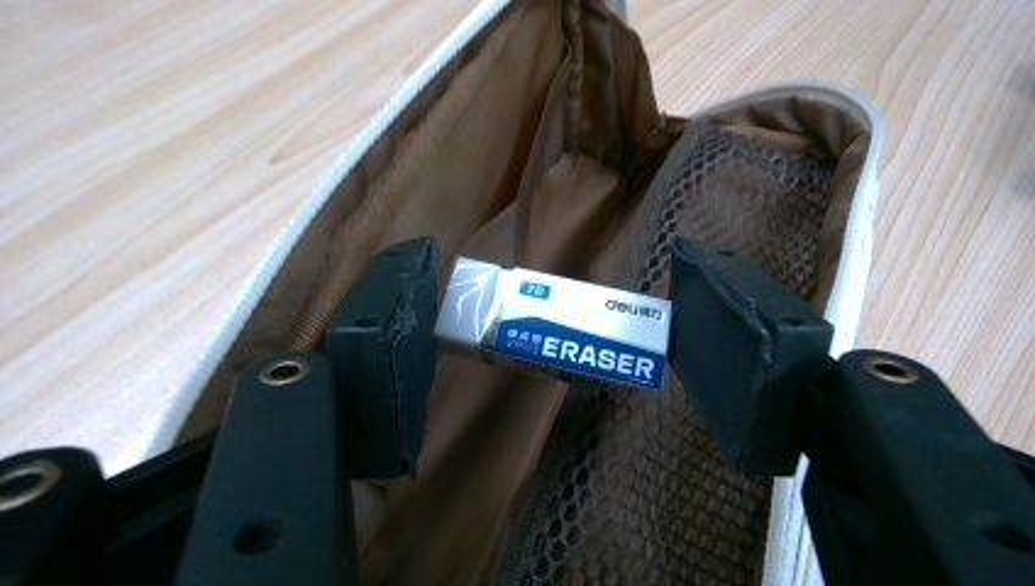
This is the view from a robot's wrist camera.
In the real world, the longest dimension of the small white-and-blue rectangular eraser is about 1.6 in.
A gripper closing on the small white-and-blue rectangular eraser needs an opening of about 0.7 in.
